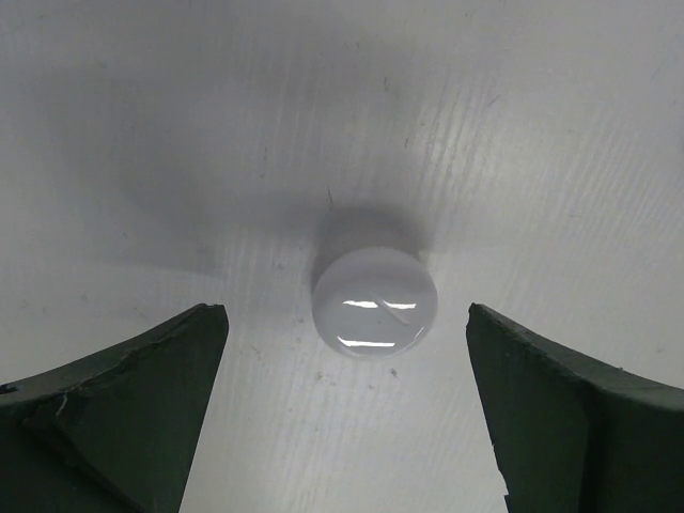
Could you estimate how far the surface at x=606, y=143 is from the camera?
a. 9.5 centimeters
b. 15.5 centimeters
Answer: b.
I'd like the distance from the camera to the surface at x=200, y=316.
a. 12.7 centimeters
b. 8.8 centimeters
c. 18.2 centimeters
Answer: a.
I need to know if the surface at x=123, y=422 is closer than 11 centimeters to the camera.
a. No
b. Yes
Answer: b.
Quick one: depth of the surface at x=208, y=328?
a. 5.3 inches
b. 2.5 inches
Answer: a.
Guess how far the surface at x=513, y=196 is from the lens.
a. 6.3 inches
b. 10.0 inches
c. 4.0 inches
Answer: a.
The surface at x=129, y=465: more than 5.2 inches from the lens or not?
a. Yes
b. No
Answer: b.
